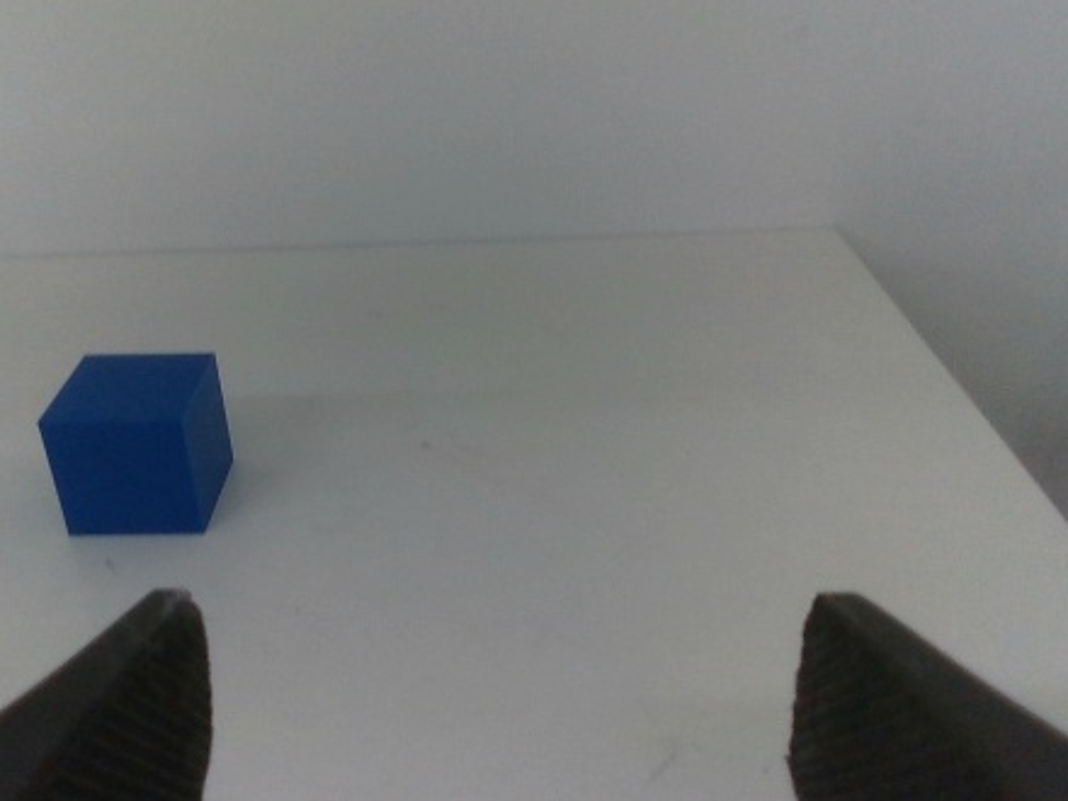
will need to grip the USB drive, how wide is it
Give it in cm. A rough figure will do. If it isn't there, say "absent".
absent

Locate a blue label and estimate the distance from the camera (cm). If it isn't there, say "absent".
absent

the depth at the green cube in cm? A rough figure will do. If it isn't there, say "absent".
absent

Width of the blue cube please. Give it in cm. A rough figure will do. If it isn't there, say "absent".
7

